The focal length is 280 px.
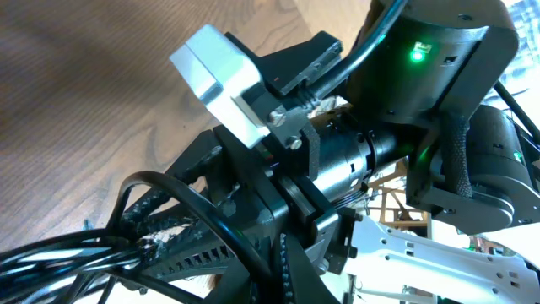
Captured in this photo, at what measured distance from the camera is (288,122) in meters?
0.114

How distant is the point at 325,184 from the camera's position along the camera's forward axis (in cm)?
15.4

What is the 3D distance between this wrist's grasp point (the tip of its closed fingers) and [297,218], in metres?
0.041

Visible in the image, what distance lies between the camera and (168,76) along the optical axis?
37.5 cm

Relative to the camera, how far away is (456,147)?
0.467 ft

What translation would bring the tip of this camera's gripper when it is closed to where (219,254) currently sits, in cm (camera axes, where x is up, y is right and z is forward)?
(-1.7, -2.5, 4.1)

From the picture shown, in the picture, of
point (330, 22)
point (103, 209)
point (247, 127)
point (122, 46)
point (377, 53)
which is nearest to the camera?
point (247, 127)

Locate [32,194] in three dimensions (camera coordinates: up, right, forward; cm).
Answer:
(-3.8, -21.6, 24.5)

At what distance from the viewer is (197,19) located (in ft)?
1.424

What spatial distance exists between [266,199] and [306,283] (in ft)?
0.229

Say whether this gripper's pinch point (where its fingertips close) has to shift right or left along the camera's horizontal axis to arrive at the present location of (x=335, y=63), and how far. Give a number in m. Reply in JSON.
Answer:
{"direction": "right", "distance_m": 0.028}

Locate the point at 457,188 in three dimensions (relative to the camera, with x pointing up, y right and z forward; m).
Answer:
(-0.020, 0.101, 0.148)

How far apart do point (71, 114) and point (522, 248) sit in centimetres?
40.4

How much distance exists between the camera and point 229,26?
0.491m

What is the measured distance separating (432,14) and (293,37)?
595mm

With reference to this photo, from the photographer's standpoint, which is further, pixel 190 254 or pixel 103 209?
pixel 103 209

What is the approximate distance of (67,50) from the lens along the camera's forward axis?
28.5 cm

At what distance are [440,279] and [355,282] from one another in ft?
8.099

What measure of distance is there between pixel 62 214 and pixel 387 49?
30.6 centimetres

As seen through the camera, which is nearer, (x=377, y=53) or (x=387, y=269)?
(x=377, y=53)

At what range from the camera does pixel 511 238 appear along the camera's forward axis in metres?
0.181

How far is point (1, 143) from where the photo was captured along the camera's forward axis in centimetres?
23.4

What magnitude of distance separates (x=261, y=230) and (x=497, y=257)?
318mm

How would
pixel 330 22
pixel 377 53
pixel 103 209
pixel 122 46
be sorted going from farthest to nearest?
pixel 330 22, pixel 122 46, pixel 103 209, pixel 377 53

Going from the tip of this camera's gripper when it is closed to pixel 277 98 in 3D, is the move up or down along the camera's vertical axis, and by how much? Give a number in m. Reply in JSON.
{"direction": "up", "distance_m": 0.055}

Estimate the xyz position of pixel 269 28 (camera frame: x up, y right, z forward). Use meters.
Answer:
(0.269, -0.005, 0.593)
